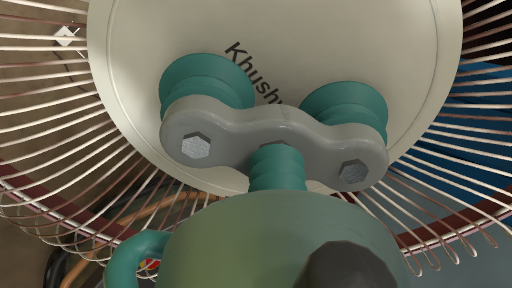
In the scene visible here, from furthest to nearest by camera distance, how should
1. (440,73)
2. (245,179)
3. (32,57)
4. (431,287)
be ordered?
1. (431,287)
2. (32,57)
3. (245,179)
4. (440,73)

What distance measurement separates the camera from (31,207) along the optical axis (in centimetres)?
27.6

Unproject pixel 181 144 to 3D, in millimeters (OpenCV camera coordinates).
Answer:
(-22, 0, 113)

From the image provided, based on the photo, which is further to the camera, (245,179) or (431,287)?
(431,287)

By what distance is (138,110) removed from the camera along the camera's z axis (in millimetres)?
141

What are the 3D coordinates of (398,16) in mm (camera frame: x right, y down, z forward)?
(43, -39, 116)

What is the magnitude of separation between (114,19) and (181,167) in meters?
0.065

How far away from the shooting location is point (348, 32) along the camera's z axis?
0.117 meters

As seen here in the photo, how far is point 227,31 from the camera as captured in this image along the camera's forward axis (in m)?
0.117

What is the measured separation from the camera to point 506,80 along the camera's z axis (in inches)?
5.34

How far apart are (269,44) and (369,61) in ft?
0.108

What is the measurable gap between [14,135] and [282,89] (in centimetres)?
79.4

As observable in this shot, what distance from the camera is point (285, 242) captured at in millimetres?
60

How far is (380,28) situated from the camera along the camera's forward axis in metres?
0.117

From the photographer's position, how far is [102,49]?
0.421ft

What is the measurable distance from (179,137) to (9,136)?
790 millimetres

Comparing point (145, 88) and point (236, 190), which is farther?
point (236, 190)

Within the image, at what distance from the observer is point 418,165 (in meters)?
1.191

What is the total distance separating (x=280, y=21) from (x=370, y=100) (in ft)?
0.132

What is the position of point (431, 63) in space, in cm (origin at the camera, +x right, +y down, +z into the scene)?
(5.8, -2.7, 12.7)

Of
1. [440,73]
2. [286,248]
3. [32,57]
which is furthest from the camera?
[32,57]

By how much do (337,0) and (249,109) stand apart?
4.1 centimetres

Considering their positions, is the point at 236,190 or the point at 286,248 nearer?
the point at 286,248
